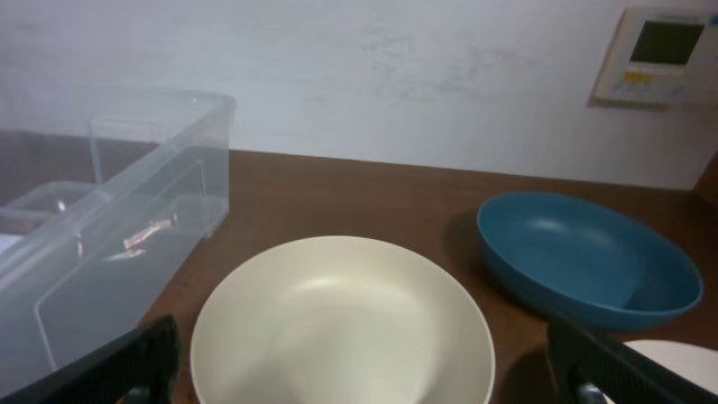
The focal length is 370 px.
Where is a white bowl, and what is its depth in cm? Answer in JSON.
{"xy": [340, 323], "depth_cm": 31.1}
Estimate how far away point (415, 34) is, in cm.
52.3
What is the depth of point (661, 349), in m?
0.280
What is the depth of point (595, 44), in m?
0.512
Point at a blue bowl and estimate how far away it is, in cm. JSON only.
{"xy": [579, 259], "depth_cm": 41.7}
